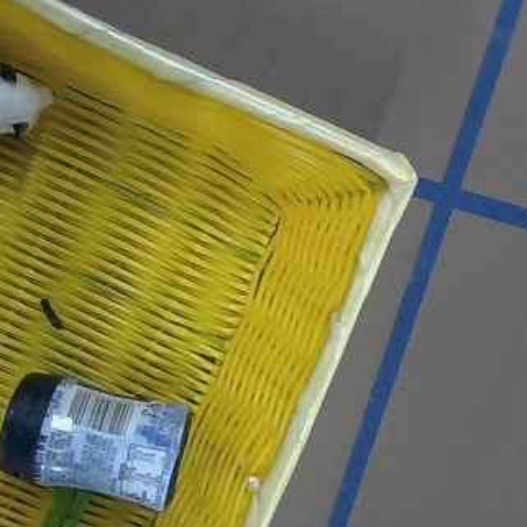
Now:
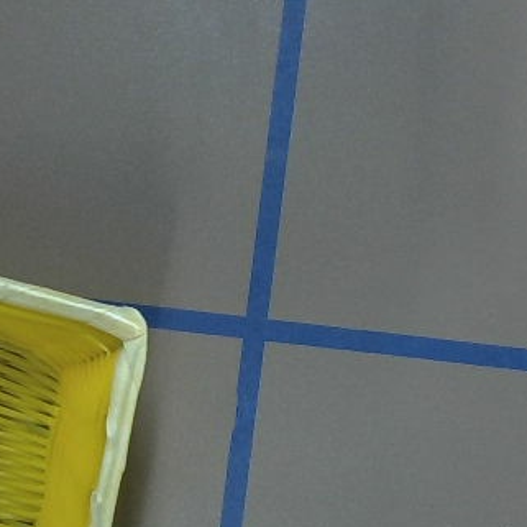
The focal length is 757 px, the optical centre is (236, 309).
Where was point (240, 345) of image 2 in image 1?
[430, 208]
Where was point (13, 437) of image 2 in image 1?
[221, 259]
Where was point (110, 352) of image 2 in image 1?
[372, 192]
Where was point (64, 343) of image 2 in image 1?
[312, 178]
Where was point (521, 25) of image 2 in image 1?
out of view
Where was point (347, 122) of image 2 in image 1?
out of view
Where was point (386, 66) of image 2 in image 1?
out of view
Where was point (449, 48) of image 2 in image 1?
out of view
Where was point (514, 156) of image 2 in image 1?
out of view
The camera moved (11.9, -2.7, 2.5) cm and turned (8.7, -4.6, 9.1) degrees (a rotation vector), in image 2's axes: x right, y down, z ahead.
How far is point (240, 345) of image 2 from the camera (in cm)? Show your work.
Match in image 1: (430, 208)
Lens distortion: small
With the camera's turn undone = (430, 208) rotated by (-8.7, 4.6, -9.1) degrees = (484, 288)
Parallax in x = 484 - 240 = 244 px
Pixels from centre = 484 - 236 = 248 px
Depth = (focal length * move right - pixels from centre * move ahead) / parallax = (757 * 11.9 - 248 * 2.5) / 244 = (9008.3 - 620) / 244 = 8388.3 / 244 = 34.4 cm
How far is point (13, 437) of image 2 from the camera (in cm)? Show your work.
Match in image 1: (221, 259)
Lens distortion: small
With the camera's turn undone = (221, 259) rotated by (-8.7, 4.6, -9.1) degrees = (283, 372)
Parallax in x = 283 - 13 = 270 px
Pixels from centre = 283 - 236 = 47 px
Depth = (focal length * move right - pixels from centre * move ahead) / parallax = (757 * 11.9 - 47 * 2.5) / 270 = (9008.3 - 117.5) / 270 = 8890.8 / 270 = 32.9 cm
